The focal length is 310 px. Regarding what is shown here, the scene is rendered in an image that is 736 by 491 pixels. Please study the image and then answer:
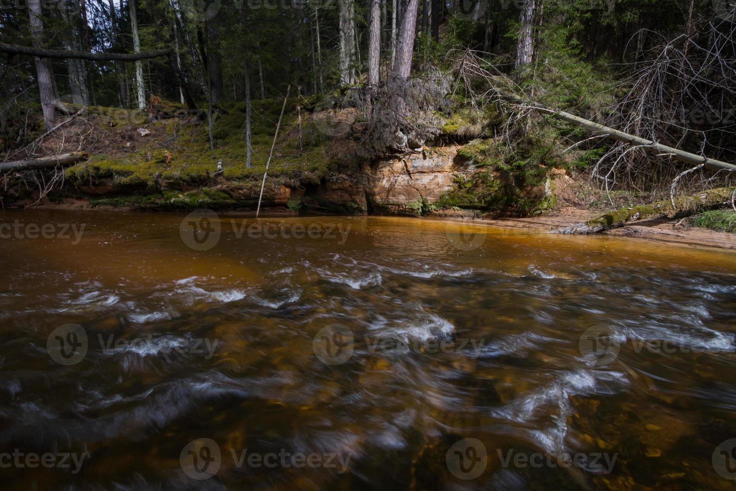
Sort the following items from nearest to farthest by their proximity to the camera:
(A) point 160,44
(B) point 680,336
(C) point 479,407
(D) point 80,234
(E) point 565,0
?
1. (C) point 479,407
2. (B) point 680,336
3. (D) point 80,234
4. (E) point 565,0
5. (A) point 160,44

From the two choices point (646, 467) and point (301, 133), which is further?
point (301, 133)

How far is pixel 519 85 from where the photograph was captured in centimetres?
809

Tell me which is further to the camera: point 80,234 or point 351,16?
point 351,16

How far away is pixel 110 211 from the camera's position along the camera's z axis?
923 centimetres

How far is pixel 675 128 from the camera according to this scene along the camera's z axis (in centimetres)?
902

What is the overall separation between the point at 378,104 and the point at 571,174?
6.20m

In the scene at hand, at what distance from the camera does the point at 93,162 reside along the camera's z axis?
9.84 metres

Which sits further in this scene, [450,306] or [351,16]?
[351,16]

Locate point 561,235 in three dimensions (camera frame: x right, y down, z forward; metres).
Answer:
(4.06, -0.22, 6.50)

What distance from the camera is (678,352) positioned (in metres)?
2.42

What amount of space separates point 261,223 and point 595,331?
273 inches

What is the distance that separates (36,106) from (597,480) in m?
18.6

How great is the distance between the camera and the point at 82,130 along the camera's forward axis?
11773mm

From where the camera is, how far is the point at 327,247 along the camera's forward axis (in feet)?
17.8

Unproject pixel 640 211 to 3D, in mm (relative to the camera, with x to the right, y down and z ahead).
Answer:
(6122, -770, 6945)

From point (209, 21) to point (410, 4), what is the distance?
21.4 feet

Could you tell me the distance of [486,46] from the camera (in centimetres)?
1395

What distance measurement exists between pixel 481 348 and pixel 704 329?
2.15 metres

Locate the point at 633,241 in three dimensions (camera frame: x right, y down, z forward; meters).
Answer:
(5.12, -0.08, 5.97)

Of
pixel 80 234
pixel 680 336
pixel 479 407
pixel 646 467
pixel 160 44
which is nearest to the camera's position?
pixel 646 467

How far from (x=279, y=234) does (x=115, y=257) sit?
2.69m

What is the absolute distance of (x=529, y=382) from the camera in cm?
202
